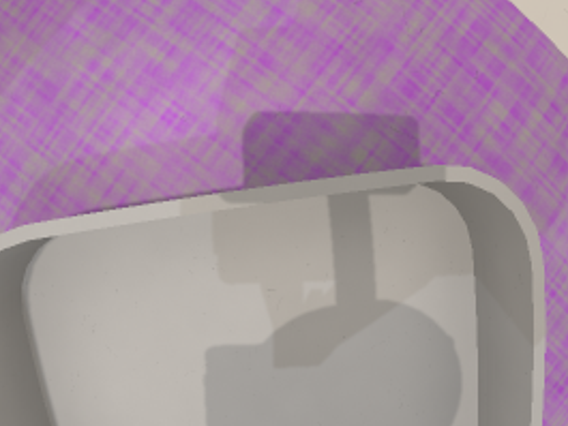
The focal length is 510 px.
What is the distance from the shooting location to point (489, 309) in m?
0.20

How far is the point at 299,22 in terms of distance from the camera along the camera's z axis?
206 mm

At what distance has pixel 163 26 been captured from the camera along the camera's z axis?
20.2cm

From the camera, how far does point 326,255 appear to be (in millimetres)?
209

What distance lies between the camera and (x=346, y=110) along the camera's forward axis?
209mm

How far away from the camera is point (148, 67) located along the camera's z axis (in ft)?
0.66

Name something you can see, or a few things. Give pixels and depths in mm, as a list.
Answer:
- bin [264, 375]: 209 mm

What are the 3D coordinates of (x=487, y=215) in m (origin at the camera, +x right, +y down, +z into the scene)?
(0.077, 0.000, 0.184)

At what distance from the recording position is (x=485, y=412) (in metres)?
0.21

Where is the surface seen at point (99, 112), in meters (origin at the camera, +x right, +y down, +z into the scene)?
(-0.076, -0.043, 0.202)

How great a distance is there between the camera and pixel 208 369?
0.21m
